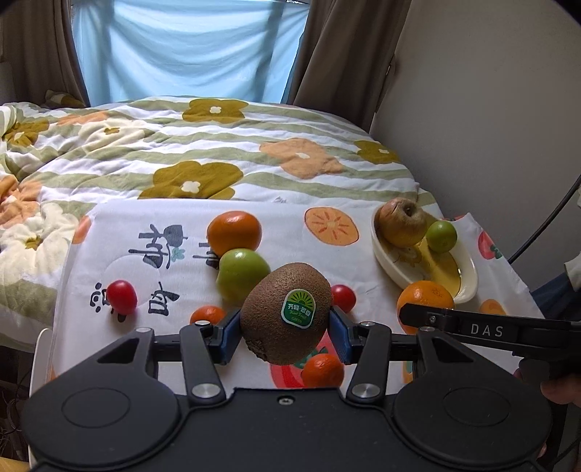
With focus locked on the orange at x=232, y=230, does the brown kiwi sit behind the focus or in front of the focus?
in front of the focus

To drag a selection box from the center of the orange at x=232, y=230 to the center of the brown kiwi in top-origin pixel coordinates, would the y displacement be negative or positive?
positive

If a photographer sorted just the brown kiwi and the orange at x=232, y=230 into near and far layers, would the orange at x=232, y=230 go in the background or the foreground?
the background

